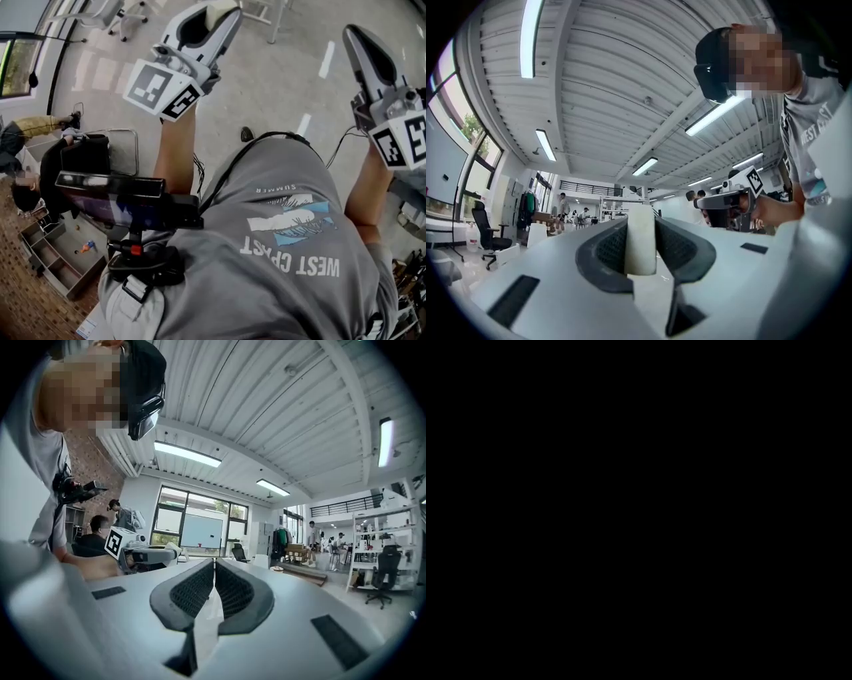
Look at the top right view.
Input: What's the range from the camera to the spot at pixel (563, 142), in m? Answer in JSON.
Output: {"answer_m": 1.999}
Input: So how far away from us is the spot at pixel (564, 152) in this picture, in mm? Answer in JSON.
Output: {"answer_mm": 2226}
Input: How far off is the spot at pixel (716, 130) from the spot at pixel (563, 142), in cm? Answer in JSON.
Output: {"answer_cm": 366.7}
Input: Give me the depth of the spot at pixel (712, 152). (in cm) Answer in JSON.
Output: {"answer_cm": 268.6}
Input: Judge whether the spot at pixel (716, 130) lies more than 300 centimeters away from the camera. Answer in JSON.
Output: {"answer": false}
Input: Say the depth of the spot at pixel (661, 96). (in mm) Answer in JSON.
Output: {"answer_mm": 1381}
